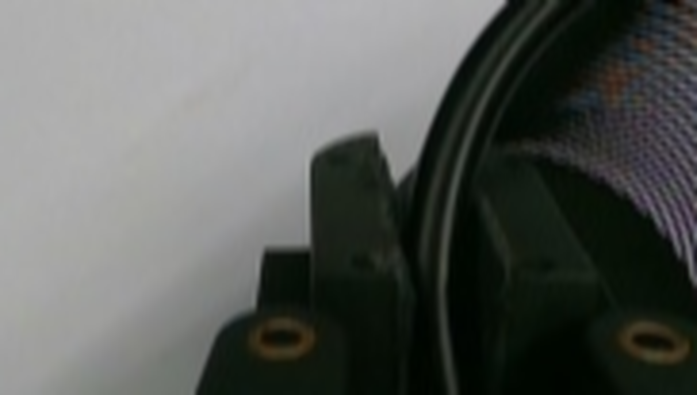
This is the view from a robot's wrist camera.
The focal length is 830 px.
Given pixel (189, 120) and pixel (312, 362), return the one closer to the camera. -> In this photo, of pixel (189, 120) and pixel (312, 362), the one closer to the camera is pixel (312, 362).
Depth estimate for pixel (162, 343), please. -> Pixel (162, 343) lies at roughly 9.4 inches from the camera.
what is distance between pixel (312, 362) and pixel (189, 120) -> The distance from pixel (312, 362) to pixel (189, 120) is 7.9 inches.
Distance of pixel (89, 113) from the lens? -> The photo places pixel (89, 113) at a depth of 10.4 inches.
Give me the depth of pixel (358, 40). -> Pixel (358, 40) has a depth from the camera of 10.8 inches.
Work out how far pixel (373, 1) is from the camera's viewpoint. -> The distance from the camera to pixel (373, 1) is 11.0 inches.
